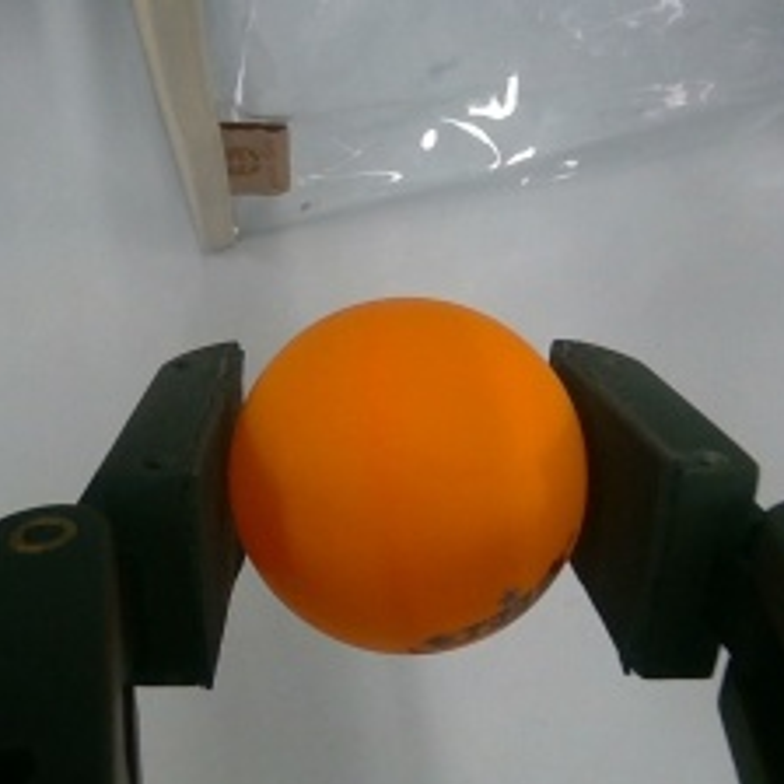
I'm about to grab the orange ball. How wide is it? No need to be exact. 0.04 m
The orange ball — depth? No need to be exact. Approximately 0.08 m.
